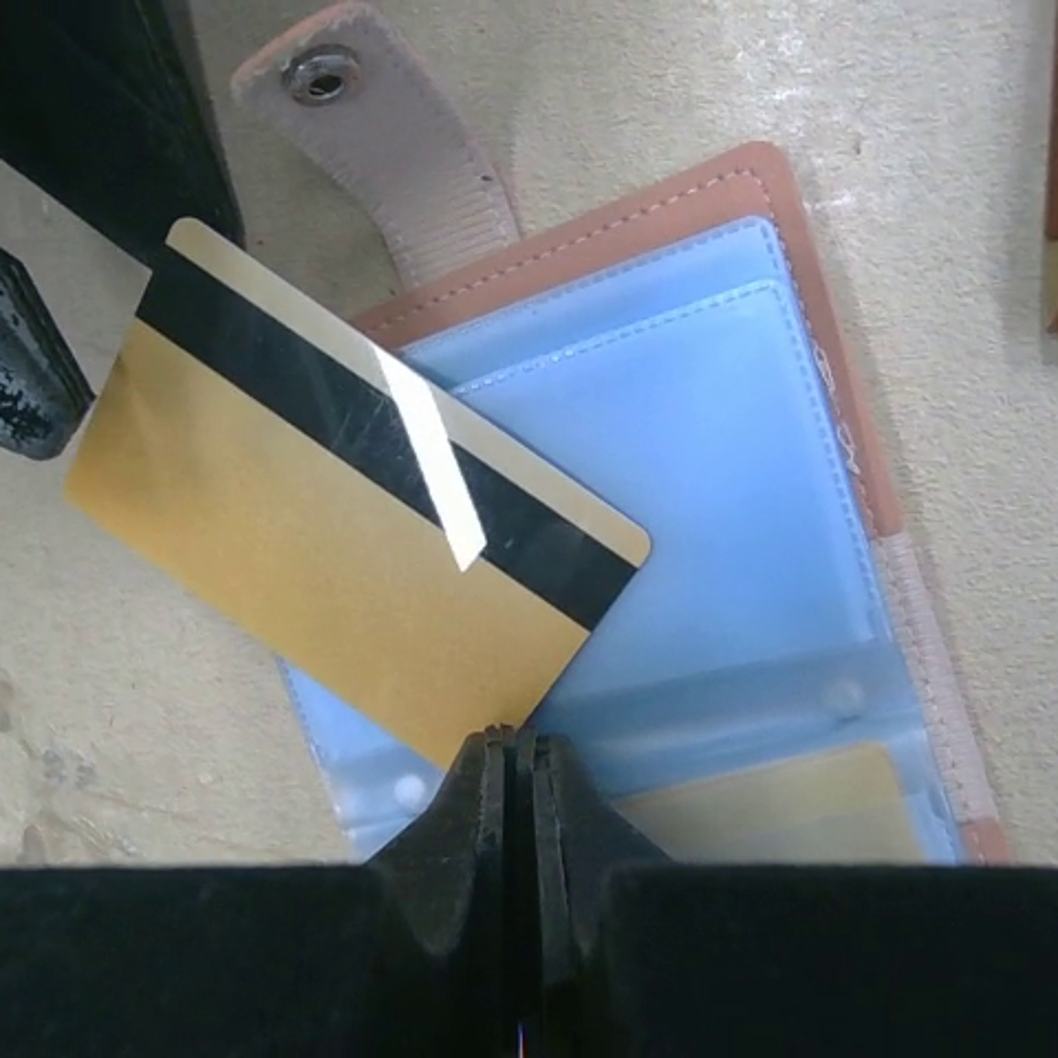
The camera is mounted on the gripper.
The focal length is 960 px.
Query: Check the length of the gold credit card at x=417, y=560. (in cm) Return JSON.
Result: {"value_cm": 8.4}
